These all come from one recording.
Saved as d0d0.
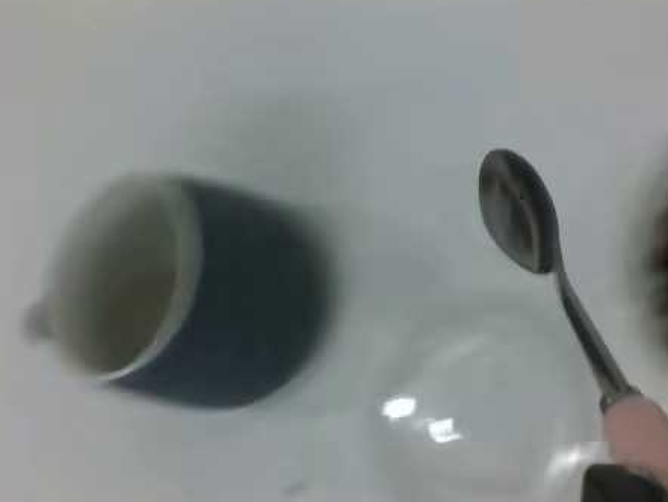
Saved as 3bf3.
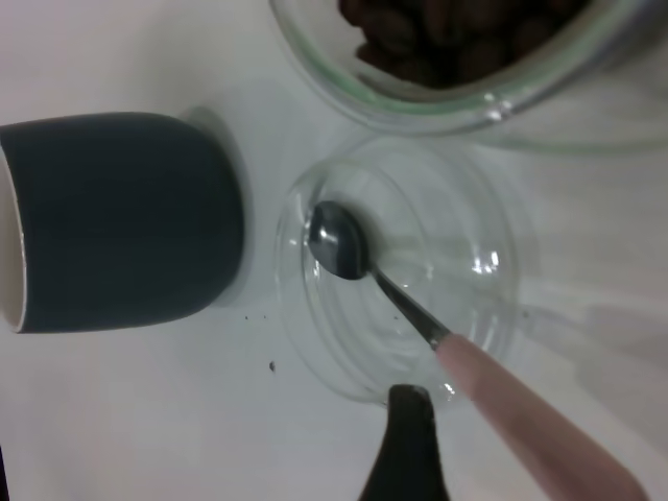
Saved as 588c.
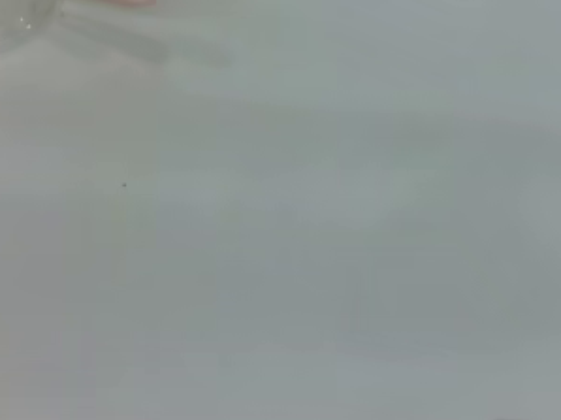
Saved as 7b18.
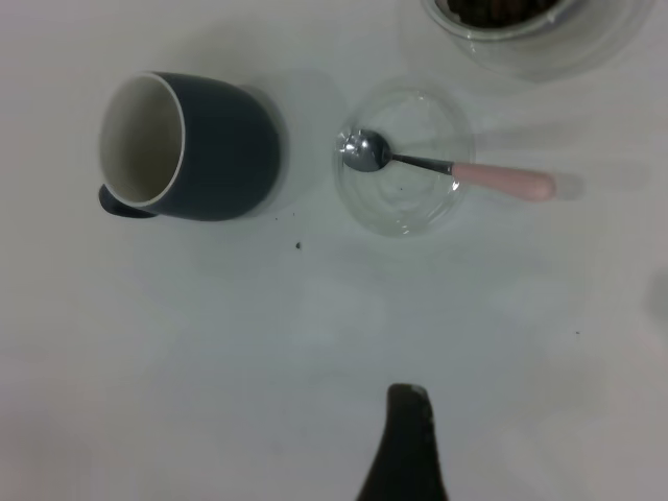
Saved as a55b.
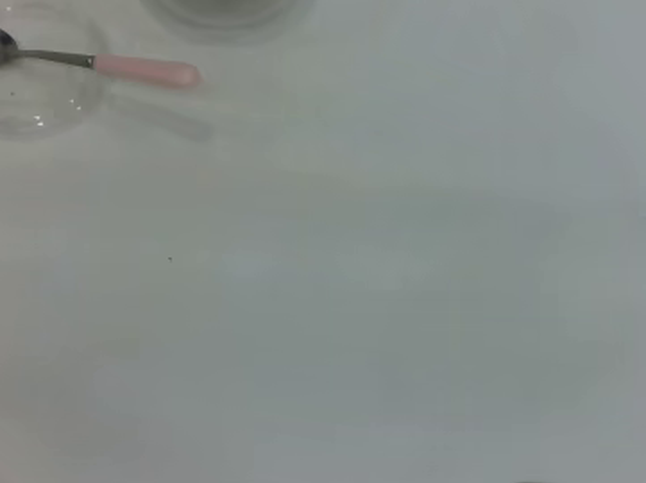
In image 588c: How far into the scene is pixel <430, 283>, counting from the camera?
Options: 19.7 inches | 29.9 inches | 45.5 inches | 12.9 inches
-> 19.7 inches
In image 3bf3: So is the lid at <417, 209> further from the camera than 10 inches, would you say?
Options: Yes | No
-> No
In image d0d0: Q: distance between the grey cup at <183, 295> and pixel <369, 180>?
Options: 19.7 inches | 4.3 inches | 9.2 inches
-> 4.3 inches
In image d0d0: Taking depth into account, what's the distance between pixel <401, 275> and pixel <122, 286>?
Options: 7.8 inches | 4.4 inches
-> 4.4 inches
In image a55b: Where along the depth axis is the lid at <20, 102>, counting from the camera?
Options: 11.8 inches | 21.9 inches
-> 21.9 inches
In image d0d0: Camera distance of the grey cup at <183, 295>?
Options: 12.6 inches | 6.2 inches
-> 12.6 inches
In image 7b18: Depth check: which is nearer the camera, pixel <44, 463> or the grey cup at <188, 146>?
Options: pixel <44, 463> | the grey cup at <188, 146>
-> the grey cup at <188, 146>
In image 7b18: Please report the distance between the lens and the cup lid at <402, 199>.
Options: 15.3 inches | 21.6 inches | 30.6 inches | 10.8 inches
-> 15.3 inches
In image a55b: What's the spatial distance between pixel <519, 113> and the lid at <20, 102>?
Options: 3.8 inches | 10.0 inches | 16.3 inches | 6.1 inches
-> 10.0 inches
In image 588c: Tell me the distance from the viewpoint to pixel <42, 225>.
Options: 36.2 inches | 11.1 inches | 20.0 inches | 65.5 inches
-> 20.0 inches
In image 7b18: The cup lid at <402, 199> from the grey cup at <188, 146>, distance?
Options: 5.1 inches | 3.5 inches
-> 5.1 inches
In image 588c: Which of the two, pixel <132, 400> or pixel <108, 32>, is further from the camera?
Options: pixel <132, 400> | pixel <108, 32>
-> pixel <108, 32>
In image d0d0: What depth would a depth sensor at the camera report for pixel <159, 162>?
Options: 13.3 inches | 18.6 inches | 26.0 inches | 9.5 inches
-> 18.6 inches
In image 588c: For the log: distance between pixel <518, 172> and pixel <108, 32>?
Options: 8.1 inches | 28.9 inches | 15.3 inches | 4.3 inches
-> 8.1 inches
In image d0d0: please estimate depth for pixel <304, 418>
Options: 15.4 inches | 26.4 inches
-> 15.4 inches
